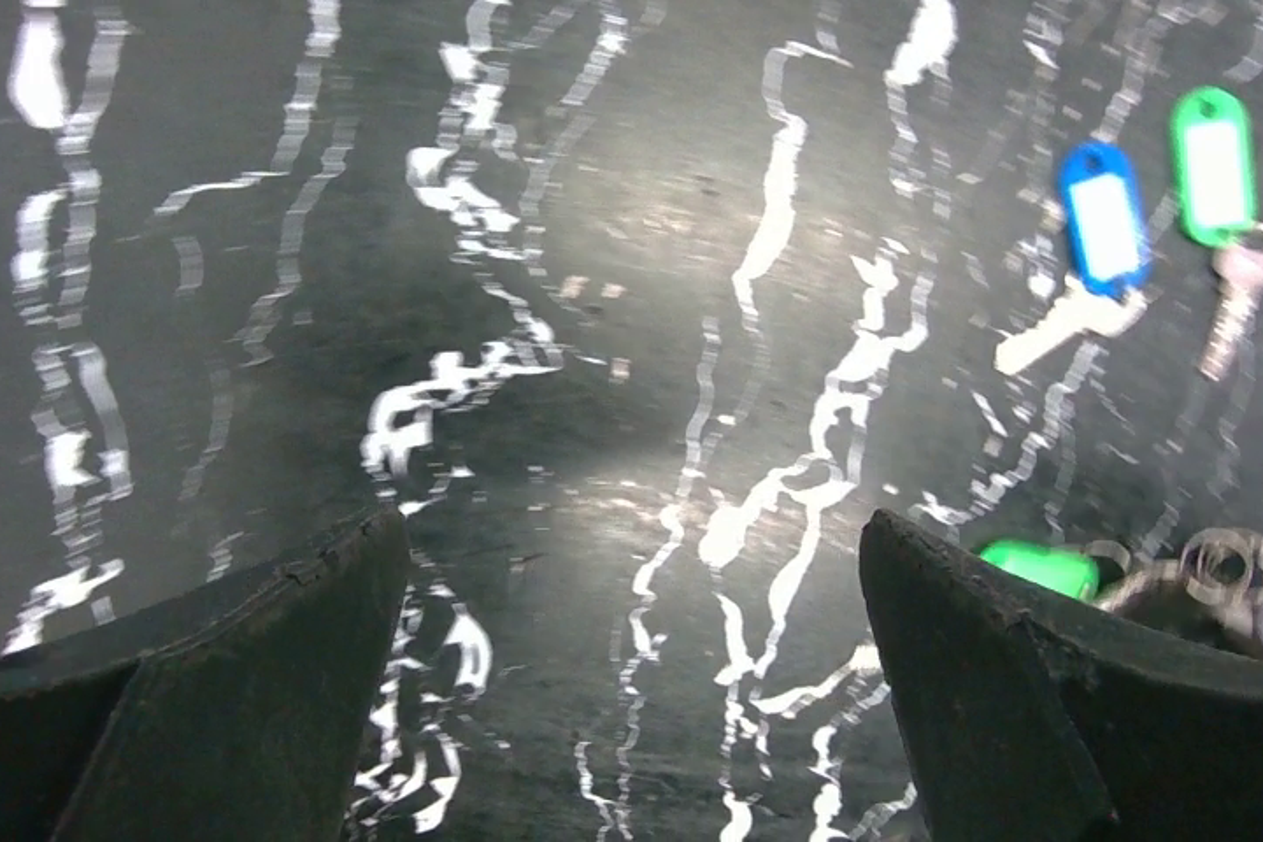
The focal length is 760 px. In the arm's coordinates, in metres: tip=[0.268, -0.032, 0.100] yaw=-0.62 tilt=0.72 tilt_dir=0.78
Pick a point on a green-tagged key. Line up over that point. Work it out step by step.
Green-tagged key: at (1213, 127)
Where the gripper would land: (594, 438)
Error right in the image: about 0.196 m
Error up in the image: about 0.097 m
Image right, in the arm's axes = (cos(yaw), sin(yaw)) = (cos(-0.62), sin(-0.62)) = (0.814, -0.581)
Image up, in the arm's axes = (-sin(yaw), cos(yaw)) = (0.581, 0.814)
Move = error right * image right + error up * image up = 0.196 * (0.814, -0.581) + 0.097 * (0.581, 0.814) = (0.216, -0.035) m
Target = tip + move = (0.268, -0.032) + (0.216, -0.035) = (0.484, -0.067) m
Distance to move = sqrt(0.216^2 + (-0.035)^2) = 0.219 m
Lined up before the move (within 0.02 m)? 0.219 >= 0.02, so no
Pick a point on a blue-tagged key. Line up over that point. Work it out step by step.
Blue-tagged key: at (1098, 185)
Where the gripper would land: (594, 438)
Error right in the image: about 0.158 m
Error up in the image: about 0.078 m
Image right, in the arm's axes = (cos(yaw), sin(yaw)) = (cos(-0.62), sin(-0.62)) = (0.814, -0.581)
Image up, in the arm's axes = (-sin(yaw), cos(yaw)) = (0.581, 0.814)
Move = error right * image right + error up * image up = 0.158 * (0.814, -0.581) + 0.078 * (0.581, 0.814) = (0.174, -0.028) m
Target = tip + move = (0.268, -0.032) + (0.174, -0.028) = (0.442, -0.060) m
Distance to move = sqrt(0.174^2 + (-0.028)^2) = 0.176 m
Lined up before the move (within 0.02 m)? 0.176 >= 0.02, so no
